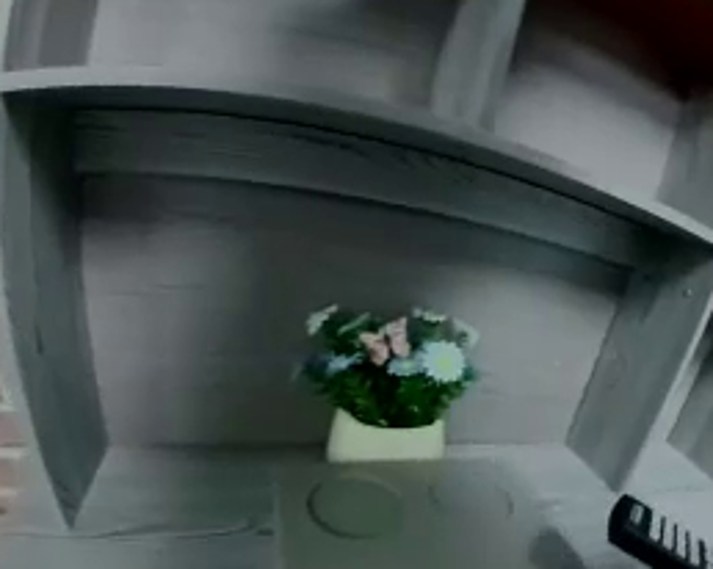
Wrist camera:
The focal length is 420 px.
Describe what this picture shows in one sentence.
A pale pot of blue and white flowers with a pink butterfly stands in a grey wood-grain shelf unit, with a black object with light buttons at the lower right.
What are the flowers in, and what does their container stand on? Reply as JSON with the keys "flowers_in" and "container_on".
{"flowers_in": "a pale cream pot", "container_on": "a grey wood-grain surface"}
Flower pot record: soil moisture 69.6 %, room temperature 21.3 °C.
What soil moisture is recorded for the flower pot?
69.6 %
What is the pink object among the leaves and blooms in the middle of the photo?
It is a decorative butterfly.
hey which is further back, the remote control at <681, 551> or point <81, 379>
point <81, 379>
